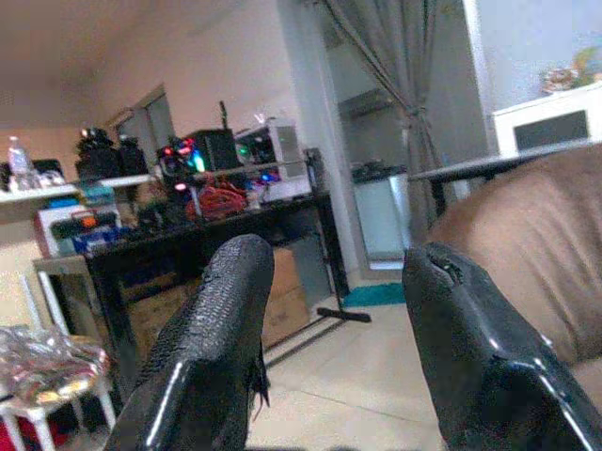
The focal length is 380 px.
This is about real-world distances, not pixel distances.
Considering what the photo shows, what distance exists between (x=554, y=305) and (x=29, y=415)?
1.536 metres

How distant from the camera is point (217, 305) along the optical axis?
0.067 meters

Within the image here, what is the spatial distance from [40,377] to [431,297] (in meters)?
1.593

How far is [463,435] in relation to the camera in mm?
68

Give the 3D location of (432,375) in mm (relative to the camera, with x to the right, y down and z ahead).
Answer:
(27, 32, 82)

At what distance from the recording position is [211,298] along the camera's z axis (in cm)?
6.8

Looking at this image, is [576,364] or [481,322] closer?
[481,322]

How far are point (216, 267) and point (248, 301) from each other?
10 millimetres

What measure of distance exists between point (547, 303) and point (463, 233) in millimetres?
187

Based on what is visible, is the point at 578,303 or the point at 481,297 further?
the point at 578,303

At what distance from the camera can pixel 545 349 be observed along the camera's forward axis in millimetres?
61

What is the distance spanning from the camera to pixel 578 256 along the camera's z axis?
0.688 metres

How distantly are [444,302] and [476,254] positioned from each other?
0.622 metres

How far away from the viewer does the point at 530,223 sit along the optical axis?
2.310 feet

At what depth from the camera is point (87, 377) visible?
1.334m

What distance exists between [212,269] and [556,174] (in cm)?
86.4

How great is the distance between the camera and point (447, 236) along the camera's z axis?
68.0 centimetres

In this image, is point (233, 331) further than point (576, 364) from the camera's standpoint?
No

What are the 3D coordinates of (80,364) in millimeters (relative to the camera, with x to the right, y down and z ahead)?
(-803, 489, 1349)

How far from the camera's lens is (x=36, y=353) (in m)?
1.290

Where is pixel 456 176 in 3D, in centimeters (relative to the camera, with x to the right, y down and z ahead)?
(43.0, -14.4, 109.6)
